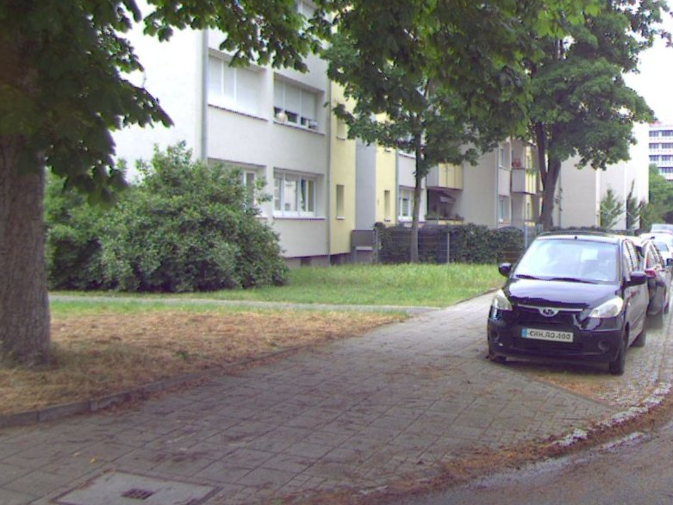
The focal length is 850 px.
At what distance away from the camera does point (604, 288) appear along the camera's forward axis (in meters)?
9.03

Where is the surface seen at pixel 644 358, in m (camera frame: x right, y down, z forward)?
(3.69, 1.24, 9.81)

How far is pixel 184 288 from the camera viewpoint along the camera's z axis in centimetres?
1781

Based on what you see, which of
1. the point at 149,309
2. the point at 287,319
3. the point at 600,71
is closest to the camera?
the point at 287,319

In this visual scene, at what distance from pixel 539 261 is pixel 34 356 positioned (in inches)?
244

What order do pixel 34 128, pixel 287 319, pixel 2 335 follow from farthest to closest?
pixel 287 319
pixel 2 335
pixel 34 128

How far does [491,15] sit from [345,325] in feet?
16.0

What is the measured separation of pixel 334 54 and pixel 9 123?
20.6 m

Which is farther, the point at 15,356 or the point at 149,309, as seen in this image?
the point at 149,309

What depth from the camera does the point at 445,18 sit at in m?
7.89

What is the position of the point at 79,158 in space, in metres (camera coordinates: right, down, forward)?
(-2.01, -0.73, 7.16)

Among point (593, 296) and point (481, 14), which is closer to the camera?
point (481, 14)

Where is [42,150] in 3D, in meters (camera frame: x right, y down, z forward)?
(-2.09, -0.72, 6.52)

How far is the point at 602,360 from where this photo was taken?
30.9 ft

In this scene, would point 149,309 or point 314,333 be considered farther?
point 149,309

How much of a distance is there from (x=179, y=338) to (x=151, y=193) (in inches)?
380

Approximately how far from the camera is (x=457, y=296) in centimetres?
1608

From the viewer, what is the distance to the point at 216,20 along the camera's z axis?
39.0 ft

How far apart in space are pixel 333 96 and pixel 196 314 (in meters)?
19.3

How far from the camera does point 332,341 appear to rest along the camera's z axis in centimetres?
1016

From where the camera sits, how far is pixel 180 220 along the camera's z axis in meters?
18.8

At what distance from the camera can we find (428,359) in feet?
29.6

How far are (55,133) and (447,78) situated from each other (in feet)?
11.6
